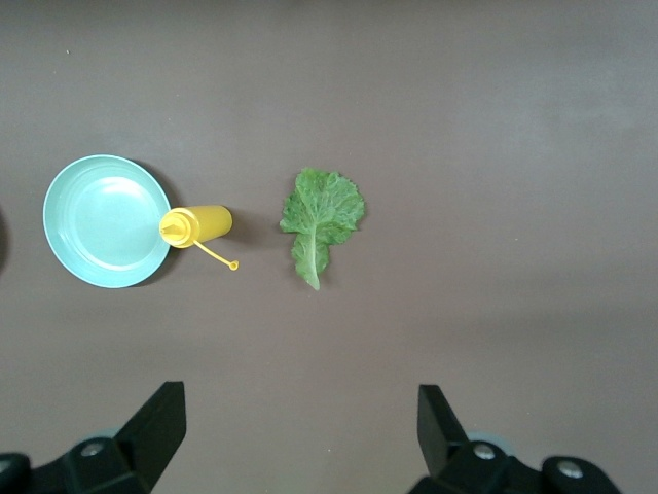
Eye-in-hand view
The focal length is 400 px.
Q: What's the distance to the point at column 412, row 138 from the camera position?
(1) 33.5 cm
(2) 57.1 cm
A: (2) 57.1 cm
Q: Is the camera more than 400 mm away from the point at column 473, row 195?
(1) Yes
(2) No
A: (1) Yes
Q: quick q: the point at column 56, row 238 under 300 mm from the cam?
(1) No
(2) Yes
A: (1) No
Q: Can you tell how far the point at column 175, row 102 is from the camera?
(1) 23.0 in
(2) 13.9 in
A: (1) 23.0 in
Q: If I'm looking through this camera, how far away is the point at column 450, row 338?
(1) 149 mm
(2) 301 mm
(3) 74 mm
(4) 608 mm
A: (4) 608 mm
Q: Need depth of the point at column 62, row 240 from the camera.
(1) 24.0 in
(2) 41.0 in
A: (1) 24.0 in
